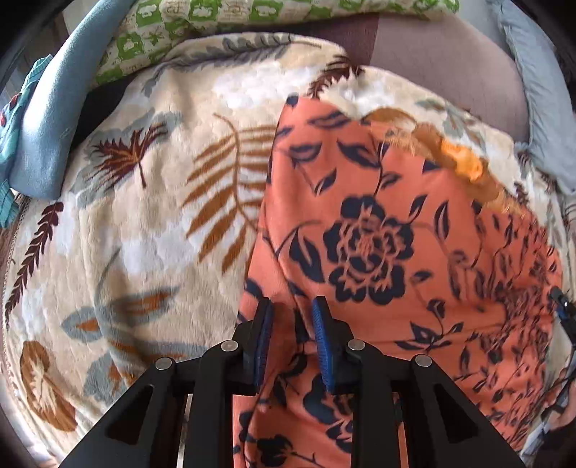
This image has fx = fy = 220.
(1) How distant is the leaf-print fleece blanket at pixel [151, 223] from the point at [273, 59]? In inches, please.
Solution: 10.0 in
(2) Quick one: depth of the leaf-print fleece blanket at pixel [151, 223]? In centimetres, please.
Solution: 15.7 cm
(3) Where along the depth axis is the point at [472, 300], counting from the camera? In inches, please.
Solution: 5.4 in
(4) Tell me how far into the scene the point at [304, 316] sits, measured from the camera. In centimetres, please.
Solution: 12.1 cm
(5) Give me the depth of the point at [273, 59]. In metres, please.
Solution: 0.226 m
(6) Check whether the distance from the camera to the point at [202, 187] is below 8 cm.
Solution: nope
